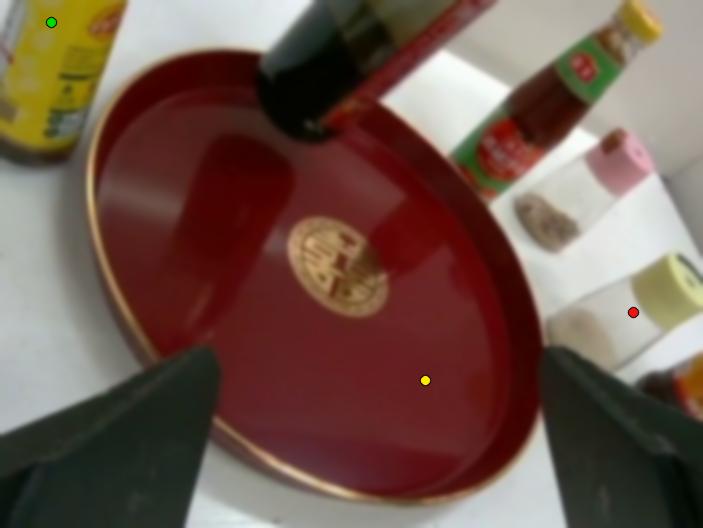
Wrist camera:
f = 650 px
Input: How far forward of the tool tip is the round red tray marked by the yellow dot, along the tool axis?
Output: about 12.2 cm
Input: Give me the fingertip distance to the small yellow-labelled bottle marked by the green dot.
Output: about 20.1 cm
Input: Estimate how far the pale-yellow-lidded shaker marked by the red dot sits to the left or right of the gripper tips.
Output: right by 17.2 cm
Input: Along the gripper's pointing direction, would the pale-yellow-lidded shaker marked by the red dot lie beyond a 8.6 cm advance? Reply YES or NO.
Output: YES
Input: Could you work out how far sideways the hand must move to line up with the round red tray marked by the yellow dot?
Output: right by 2.2 cm
